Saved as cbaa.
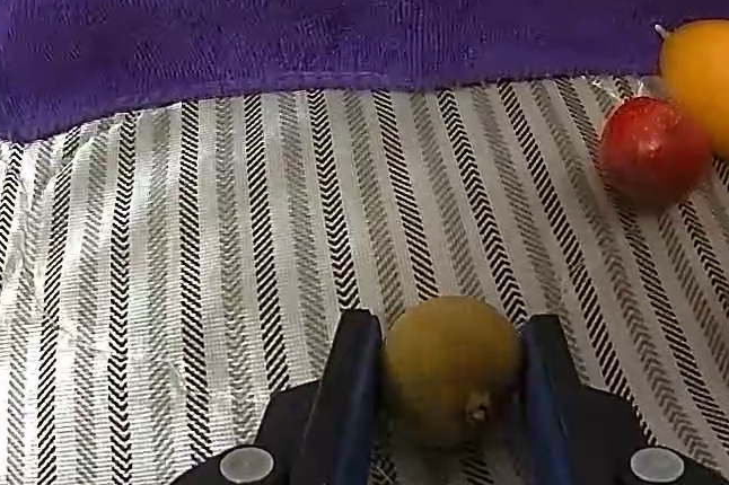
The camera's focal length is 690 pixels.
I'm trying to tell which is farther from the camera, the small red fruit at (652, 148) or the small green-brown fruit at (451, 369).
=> the small red fruit
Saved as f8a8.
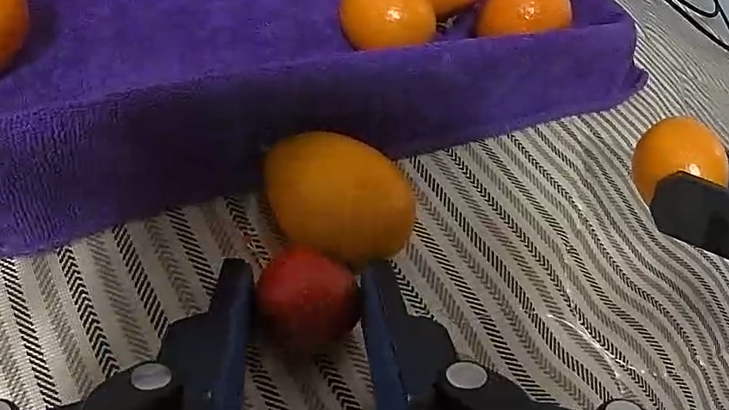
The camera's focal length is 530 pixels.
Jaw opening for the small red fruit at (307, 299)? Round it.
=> 2 cm
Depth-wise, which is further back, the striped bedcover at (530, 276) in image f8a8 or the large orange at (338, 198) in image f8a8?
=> the striped bedcover
